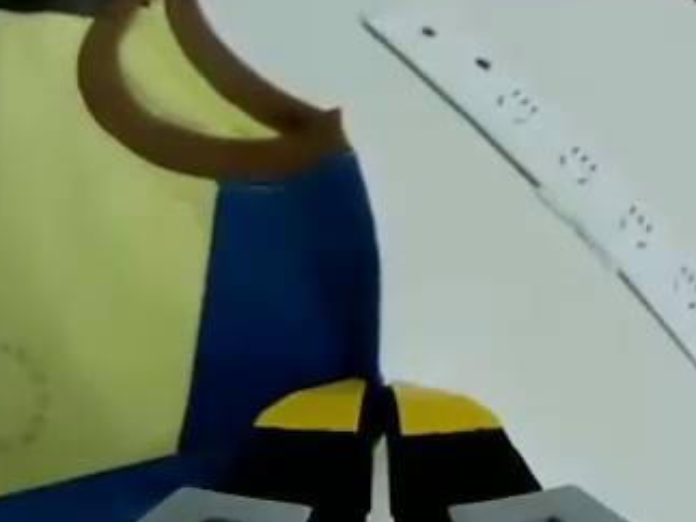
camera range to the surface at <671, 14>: 0.375 meters
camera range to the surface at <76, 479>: 0.099 meters
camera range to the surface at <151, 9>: 0.182 meters
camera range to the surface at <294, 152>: 0.160 meters
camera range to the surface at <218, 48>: 0.181 meters
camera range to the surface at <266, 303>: 0.135 meters
